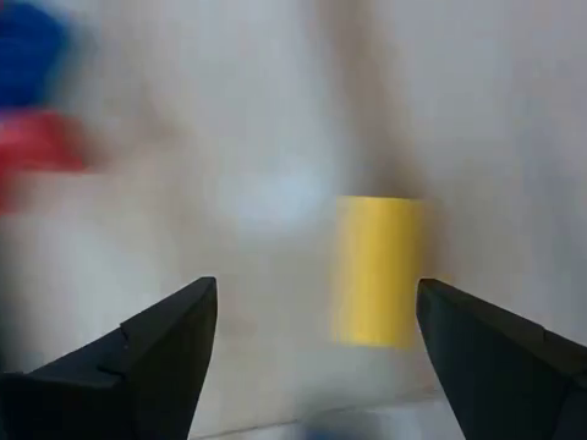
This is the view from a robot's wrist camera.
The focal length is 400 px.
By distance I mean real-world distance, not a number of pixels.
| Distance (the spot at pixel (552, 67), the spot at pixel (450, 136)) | 2.0 inches |
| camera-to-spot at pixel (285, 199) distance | 7.5 inches |
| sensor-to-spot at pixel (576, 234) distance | 6.8 inches |
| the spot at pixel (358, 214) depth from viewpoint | 6.5 inches |
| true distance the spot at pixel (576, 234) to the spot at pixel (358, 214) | 3.8 inches |
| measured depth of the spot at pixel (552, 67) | 6.8 inches |
